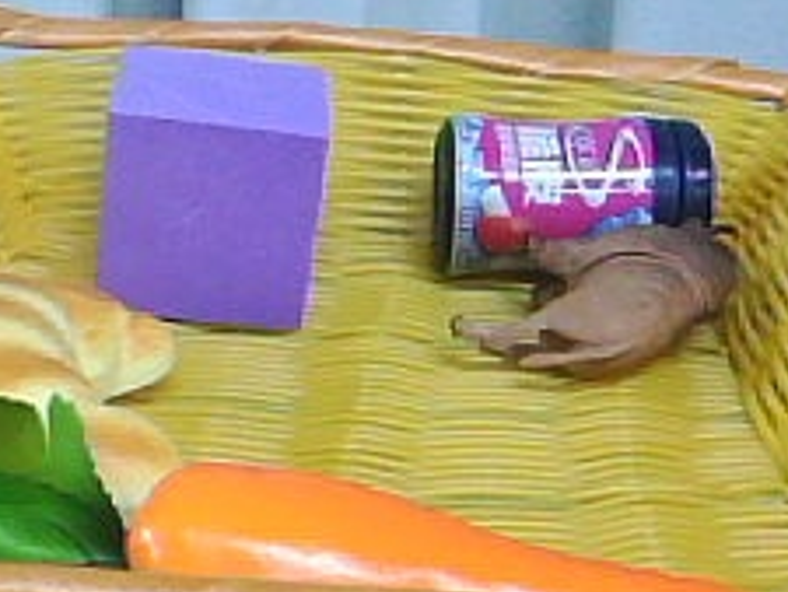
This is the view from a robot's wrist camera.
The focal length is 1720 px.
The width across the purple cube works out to 58 millimeters.
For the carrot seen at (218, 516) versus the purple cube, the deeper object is the purple cube.
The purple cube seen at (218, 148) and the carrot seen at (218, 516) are 183 millimeters apart.
